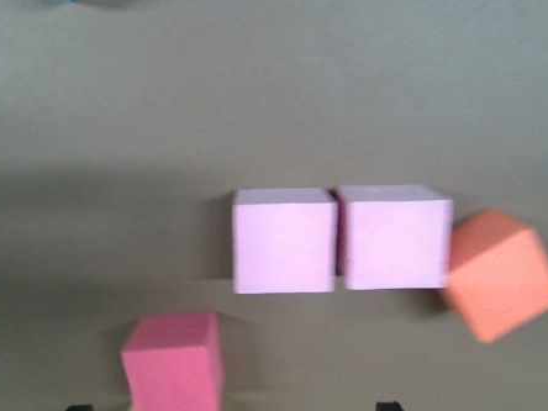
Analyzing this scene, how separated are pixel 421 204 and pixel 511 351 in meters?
0.177

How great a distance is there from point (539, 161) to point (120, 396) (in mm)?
376

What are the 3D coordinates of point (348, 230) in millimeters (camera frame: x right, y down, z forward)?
(48, 16, 306)

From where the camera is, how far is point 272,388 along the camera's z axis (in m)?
0.386

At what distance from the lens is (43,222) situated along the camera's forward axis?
13.86 inches

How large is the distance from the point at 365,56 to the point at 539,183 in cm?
15.9

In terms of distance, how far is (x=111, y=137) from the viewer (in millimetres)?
340

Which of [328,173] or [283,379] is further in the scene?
[283,379]

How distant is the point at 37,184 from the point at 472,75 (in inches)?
12.53

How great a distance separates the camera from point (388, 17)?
1.078 feet

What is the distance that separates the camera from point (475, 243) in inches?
12.87

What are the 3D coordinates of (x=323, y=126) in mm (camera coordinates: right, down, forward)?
(35, -56, 344)

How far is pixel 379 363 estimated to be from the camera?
38.2 centimetres

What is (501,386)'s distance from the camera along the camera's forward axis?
38.7 cm

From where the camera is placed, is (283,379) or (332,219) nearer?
(332,219)

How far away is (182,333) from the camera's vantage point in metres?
0.338

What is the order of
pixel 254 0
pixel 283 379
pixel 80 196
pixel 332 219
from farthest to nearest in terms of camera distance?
pixel 283 379 > pixel 80 196 > pixel 254 0 > pixel 332 219

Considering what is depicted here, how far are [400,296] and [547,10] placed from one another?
0.223 meters

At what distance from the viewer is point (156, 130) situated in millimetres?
341

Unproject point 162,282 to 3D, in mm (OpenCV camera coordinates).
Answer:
(-86, 59, 365)

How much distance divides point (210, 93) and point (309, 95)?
69 mm

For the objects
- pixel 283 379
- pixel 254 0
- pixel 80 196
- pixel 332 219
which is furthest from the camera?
pixel 283 379
